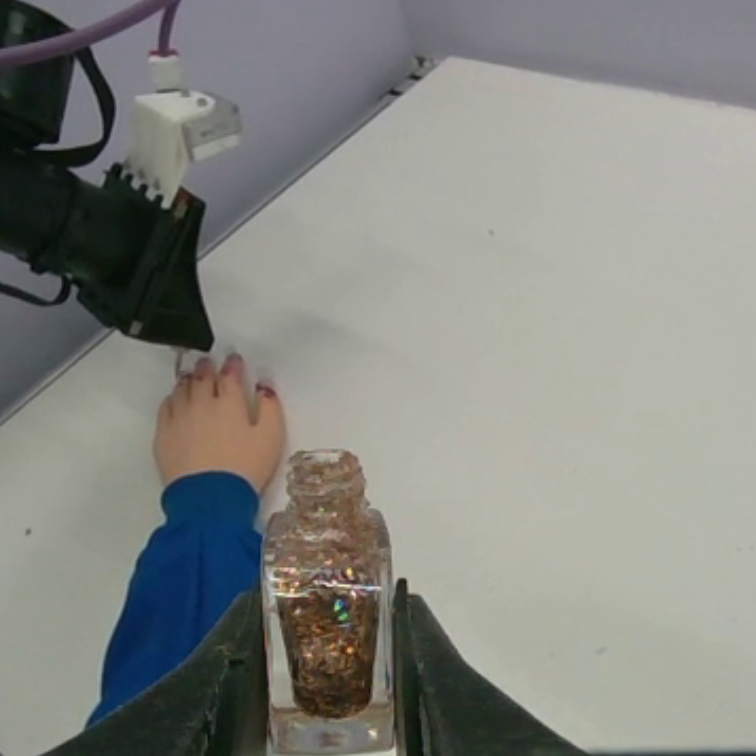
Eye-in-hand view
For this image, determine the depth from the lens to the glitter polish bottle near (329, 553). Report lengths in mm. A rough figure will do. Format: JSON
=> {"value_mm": 125}
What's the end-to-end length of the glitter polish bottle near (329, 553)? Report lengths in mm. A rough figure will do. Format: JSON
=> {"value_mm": 47}
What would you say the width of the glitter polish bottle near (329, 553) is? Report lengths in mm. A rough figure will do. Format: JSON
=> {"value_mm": 19}
